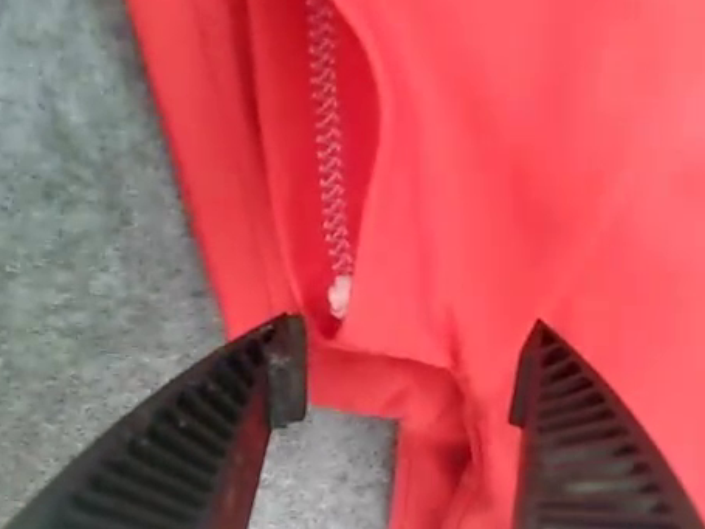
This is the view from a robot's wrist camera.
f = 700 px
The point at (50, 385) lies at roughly 6.4 inches from the camera.
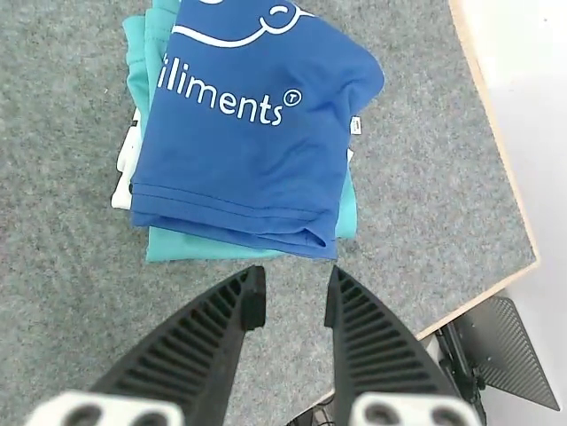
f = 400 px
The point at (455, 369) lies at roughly 40.5 inches from the camera.
